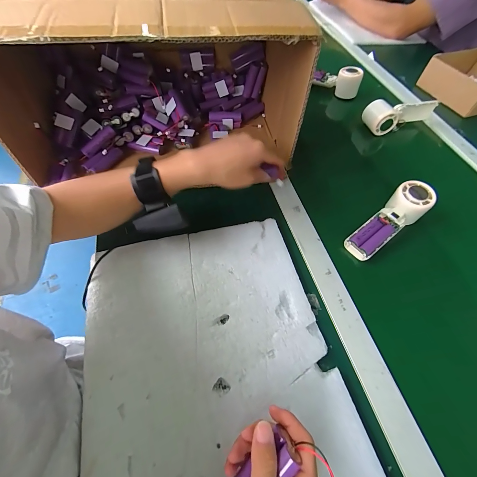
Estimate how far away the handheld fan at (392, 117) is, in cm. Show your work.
Edge pixels: (366, 126), (437, 100)
Real span ≈ 17.2 cm
Span in pixels = √((437 - 366)² + (126 - 100)²) = 76 px
Focal length ≈ 250 px
Distance from the camera = focal length × real span / span in pixels = 250 × 17.2 / 76 = 56.6 cm
